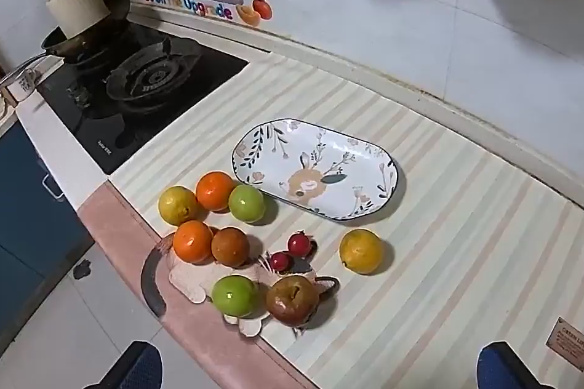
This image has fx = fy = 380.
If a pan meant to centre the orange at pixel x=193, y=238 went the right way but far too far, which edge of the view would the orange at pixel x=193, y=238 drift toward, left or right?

Right

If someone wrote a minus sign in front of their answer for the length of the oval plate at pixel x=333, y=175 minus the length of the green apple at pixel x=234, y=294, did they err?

Yes

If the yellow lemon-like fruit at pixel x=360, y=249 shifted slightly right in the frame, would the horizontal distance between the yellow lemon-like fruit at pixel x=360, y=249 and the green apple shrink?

No

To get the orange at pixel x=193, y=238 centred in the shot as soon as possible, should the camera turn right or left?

Left

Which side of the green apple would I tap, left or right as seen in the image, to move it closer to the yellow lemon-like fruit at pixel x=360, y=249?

Left

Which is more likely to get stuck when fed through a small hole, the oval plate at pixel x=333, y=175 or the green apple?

The oval plate

